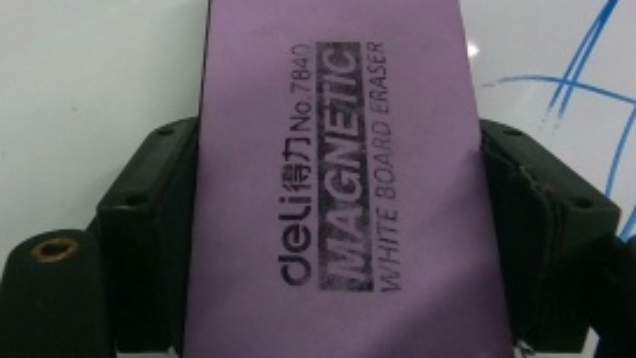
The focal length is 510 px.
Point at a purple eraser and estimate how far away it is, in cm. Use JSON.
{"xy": [349, 326], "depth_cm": 7.3}
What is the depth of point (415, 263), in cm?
7.6
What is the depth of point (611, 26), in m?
0.13
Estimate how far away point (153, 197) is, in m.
0.07
